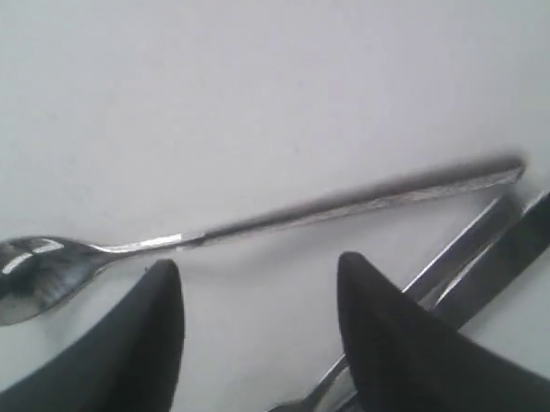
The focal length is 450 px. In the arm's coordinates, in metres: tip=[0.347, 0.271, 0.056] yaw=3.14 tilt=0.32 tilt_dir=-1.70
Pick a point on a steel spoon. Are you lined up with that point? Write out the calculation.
Steel spoon: pixel (235, 226)
Spot straight below the gripper: (243, 274)
Error right in the image ~ -0.003 m
Error up in the image ~ 0.018 m
Image right, in the arm's axes = (cos(yaw), sin(yaw)) = (cos(3.14), sin(3.14)) = (-1.000, 0.002)
Image up, in the arm's axes = (-sin(yaw), cos(yaw)) = (-0.002, -1.000)
Move = error right * image right + error up * image up = -0.003 * (-1.000, 0.002) + 0.018 * (-0.002, -1.000) = (0.003, -0.018) m
New position = tip + move = (0.347, 0.271) + (0.003, -0.018) = (0.350, 0.253) m
Length of the move = sqrt(0.003**2 + (-0.018)**2) = 0.018 m
Lined up (within 0.02 m)? 0.018 < 0.02, so yes
